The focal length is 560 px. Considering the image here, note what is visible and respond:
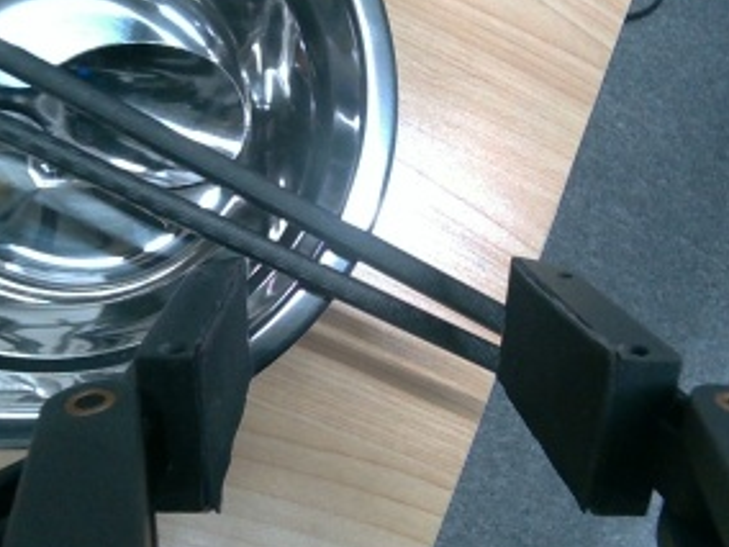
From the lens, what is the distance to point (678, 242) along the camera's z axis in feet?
3.462

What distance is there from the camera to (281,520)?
0.164 m

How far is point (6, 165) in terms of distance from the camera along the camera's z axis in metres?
0.120

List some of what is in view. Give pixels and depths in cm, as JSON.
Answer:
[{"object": "steel bowl", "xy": [26, 204], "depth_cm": 12.8}]

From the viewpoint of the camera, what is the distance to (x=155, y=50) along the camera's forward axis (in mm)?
138

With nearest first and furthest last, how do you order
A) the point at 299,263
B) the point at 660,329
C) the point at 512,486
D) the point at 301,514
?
the point at 299,263 → the point at 301,514 → the point at 512,486 → the point at 660,329

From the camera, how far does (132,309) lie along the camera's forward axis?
12.1 cm

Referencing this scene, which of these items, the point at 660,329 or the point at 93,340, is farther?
the point at 660,329

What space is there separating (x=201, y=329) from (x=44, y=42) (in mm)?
107

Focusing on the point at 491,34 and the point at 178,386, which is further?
the point at 491,34

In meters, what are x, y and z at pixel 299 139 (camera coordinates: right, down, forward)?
(-0.016, -0.033, 0.138)

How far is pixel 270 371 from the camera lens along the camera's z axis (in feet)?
0.533

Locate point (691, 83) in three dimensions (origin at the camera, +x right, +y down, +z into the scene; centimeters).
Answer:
(59.8, -34.9, 105.6)

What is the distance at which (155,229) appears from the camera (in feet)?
0.446

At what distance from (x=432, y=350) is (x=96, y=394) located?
4.98 inches

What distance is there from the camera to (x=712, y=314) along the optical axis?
1.085m

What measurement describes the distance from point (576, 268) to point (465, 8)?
2.856 feet

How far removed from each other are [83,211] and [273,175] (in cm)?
4.9
